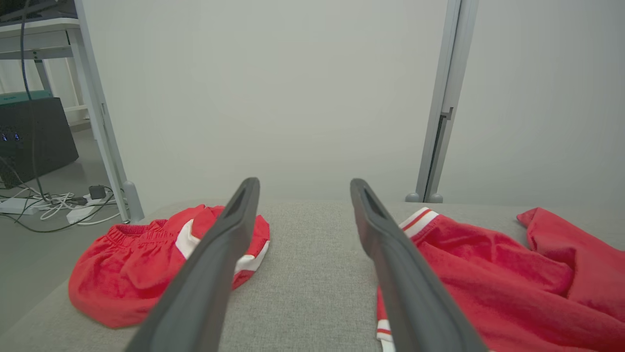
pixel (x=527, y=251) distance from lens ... 231 mm.
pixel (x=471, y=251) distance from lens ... 246 mm.
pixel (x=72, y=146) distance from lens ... 1564 mm.
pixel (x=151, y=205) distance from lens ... 847 mm.
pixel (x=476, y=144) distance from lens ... 665 mm.
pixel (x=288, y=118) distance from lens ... 684 mm.
